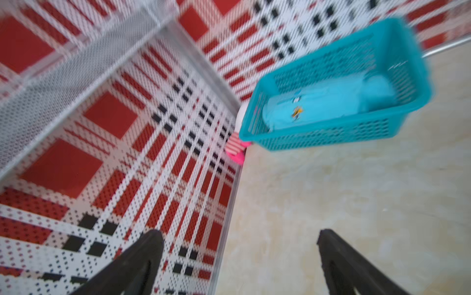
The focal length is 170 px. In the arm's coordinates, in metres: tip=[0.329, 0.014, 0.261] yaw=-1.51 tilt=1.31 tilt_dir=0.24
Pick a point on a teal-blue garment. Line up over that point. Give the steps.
Teal-blue garment: pixel (360, 92)
Going straight down, the gripper lands at: (337, 289)
Gap right in the picture ≈ 0.165 m
Gap up in the picture ≈ 0.259 m
Picture right, in the arm's axes = (cos(yaw), sin(yaw)) = (cos(-1.51), sin(-1.51)) = (0.061, -0.998)
Picture up, in the arm's axes = (-sin(yaw), cos(yaw)) = (0.998, 0.061)
Move = gap right × picture right + gap up × picture up = 0.165 × (0.061, -0.998) + 0.259 × (0.998, 0.061) = (0.269, -0.149) m
Goal = tip + move = (0.329, 0.014) + (0.269, -0.149) = (0.598, -0.135) m
Distance to move = √(0.269² + (-0.149)²) = 0.308 m
Already lined up (within 0.02 m)? 0.308 ≥ 0.02, so no
